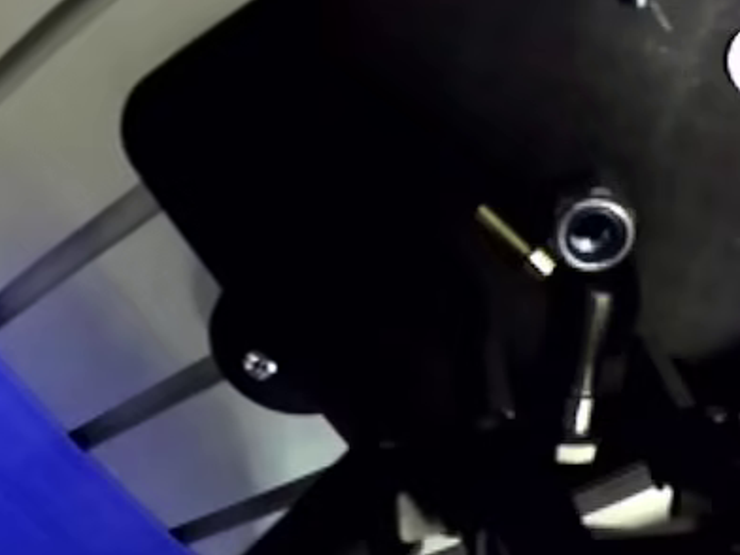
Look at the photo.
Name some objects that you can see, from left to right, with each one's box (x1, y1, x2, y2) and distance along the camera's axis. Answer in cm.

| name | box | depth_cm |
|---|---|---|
| small silver screw | [244, 351, 278, 381] | 18.4 |
| brass screw | [476, 206, 557, 278] | 16.7 |

